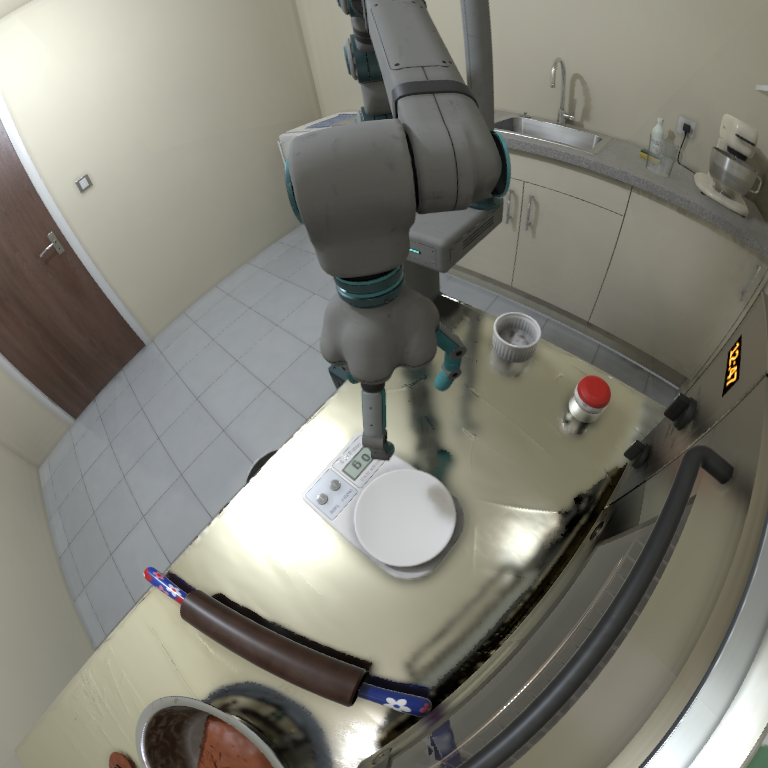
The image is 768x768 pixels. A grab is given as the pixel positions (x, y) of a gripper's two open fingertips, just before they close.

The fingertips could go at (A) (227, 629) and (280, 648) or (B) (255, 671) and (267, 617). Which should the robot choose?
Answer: B

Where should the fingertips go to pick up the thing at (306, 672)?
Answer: [[258, 669], [275, 624]]

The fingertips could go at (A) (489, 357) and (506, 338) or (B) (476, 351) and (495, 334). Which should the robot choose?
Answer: A

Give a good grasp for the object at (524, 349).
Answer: [[488, 346], [536, 358]]

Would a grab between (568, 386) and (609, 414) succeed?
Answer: Yes

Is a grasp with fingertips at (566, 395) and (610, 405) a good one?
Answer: Yes

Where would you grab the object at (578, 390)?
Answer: [[570, 386], [608, 413]]

